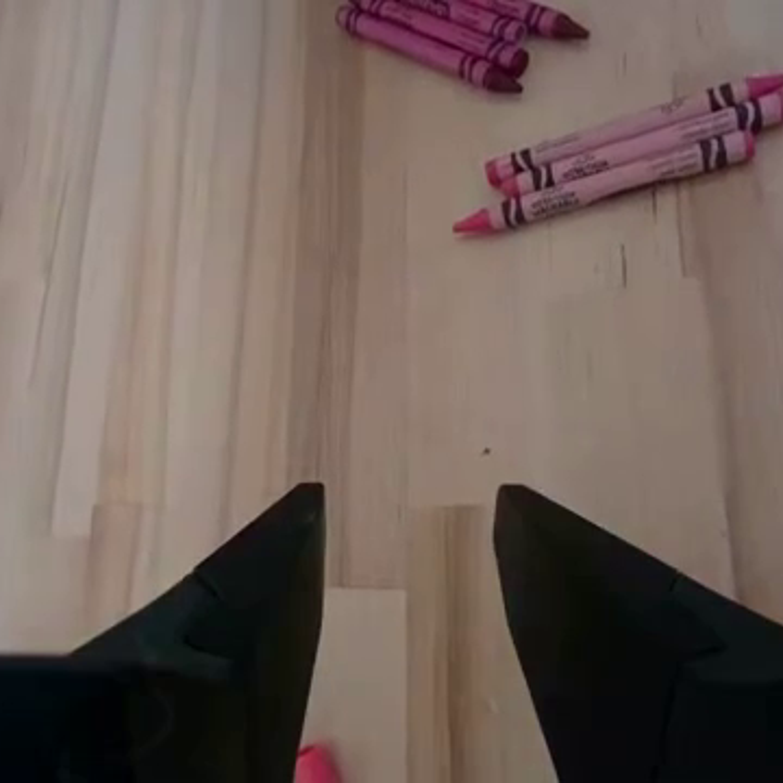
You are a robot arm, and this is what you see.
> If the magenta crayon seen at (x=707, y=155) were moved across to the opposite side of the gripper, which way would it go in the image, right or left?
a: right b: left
b
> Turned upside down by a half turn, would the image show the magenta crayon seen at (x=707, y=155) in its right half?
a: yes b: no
b
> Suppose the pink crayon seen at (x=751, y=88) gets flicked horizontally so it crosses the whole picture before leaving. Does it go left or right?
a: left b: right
a
